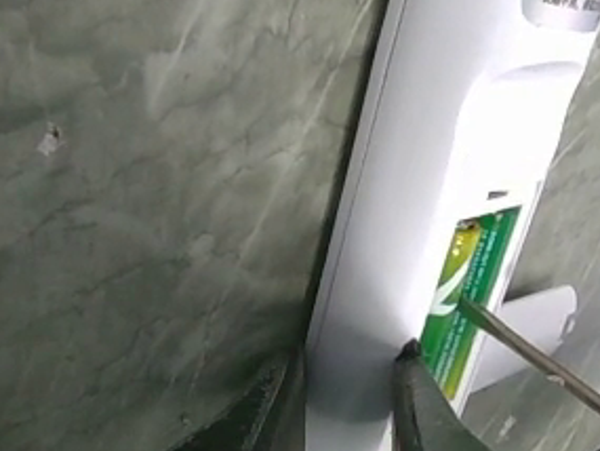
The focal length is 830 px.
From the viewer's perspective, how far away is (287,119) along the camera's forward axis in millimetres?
124

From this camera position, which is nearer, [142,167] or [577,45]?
[142,167]

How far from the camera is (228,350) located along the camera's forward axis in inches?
5.47

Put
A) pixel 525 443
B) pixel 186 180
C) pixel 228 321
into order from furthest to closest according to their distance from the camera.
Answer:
pixel 525 443 > pixel 228 321 > pixel 186 180

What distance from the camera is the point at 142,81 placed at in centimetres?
10.3

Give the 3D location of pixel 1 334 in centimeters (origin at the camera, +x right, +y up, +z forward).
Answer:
(-3.7, -1.4, 10.5)

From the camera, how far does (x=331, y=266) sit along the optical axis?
0.456ft

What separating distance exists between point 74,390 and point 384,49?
2.65 inches

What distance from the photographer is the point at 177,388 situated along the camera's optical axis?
0.440 feet

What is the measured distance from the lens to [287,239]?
137 millimetres

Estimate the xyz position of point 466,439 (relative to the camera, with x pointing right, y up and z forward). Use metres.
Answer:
(0.020, -0.026, 0.099)

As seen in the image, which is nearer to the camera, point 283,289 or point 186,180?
point 186,180

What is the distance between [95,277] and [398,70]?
53 millimetres

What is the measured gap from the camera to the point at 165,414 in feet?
0.441

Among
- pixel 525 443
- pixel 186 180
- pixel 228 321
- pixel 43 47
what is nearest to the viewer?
pixel 43 47

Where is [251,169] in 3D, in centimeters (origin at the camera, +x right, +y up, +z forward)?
(-0.7, 0.8, 12.4)

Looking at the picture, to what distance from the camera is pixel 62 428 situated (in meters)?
0.119

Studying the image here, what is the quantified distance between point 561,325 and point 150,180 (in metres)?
0.152

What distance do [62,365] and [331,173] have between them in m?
0.052

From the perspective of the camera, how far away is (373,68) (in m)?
0.129

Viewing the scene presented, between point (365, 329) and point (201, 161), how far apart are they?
1.64 inches

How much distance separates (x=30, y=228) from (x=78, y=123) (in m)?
0.014

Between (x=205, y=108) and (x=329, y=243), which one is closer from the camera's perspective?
(x=205, y=108)
